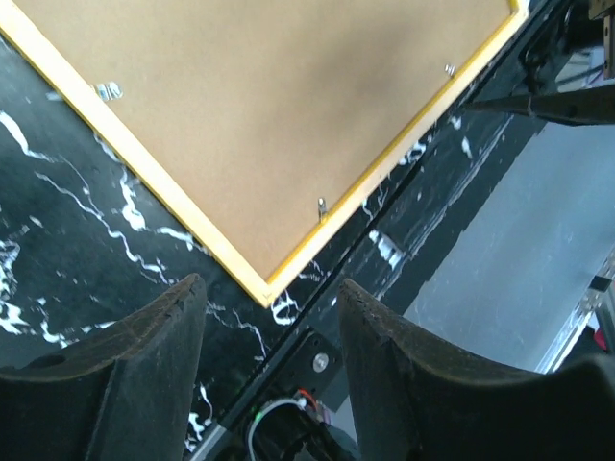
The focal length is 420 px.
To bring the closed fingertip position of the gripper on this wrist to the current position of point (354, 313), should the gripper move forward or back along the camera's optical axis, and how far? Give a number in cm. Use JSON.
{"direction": "back", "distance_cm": 3.3}

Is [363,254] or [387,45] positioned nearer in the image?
[387,45]

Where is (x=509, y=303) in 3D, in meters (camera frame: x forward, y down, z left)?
(0.646, 0.111, -0.303)

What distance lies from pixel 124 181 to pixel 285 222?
138mm

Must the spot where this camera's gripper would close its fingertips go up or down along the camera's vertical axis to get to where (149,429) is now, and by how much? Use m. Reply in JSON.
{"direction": "down", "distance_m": 0.022}

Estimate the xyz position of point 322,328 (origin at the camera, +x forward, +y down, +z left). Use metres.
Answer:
(0.436, 0.103, -0.015)

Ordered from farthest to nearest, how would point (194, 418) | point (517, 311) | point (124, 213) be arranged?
point (517, 311) > point (194, 418) > point (124, 213)

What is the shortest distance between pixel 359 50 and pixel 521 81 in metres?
0.27

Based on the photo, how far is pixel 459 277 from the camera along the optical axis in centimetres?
55.3

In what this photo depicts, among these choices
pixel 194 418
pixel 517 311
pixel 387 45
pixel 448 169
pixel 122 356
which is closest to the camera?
pixel 122 356

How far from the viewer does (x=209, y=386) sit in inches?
14.47

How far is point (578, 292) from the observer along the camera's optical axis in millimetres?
783

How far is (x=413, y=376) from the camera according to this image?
0.227ft

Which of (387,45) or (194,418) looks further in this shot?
(387,45)

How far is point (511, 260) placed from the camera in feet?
2.03

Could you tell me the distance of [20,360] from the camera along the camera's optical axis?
273mm

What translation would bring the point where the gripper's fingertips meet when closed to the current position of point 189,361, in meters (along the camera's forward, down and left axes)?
(-0.027, 0.020, 0.021)

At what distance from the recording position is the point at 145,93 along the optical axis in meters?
0.28

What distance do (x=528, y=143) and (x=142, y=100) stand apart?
0.50 meters

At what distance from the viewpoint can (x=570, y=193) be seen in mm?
676

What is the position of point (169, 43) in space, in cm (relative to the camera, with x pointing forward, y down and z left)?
(27.8, -12.8, 9.5)

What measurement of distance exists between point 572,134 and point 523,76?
6.52 inches

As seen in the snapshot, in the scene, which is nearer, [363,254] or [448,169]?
[363,254]

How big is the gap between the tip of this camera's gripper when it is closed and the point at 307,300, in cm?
26.9

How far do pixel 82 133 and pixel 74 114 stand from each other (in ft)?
0.04

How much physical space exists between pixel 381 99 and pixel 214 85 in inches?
6.66

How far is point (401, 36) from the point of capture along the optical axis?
0.40 meters
